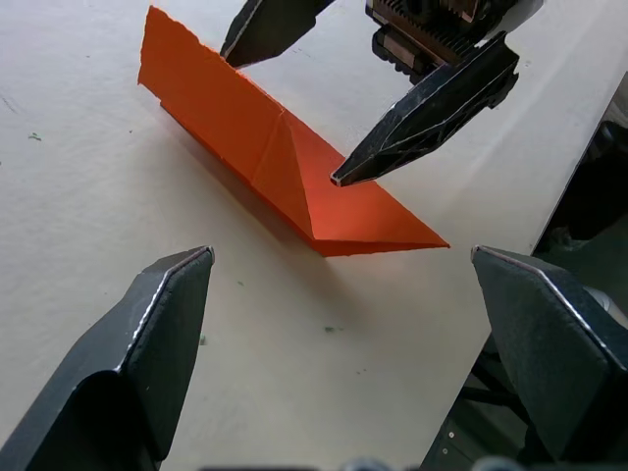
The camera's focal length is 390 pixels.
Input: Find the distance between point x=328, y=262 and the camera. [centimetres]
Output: 17.2 centimetres
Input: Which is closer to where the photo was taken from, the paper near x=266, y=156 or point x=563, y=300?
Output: Point x=563, y=300
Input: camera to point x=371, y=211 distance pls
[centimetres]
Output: 15.1 centimetres
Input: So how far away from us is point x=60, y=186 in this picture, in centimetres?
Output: 15.3 centimetres
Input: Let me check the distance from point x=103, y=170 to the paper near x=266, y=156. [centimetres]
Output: 7.2 centimetres
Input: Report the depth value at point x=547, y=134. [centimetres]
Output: 27.8 centimetres
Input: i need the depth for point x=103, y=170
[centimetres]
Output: 16.3 centimetres
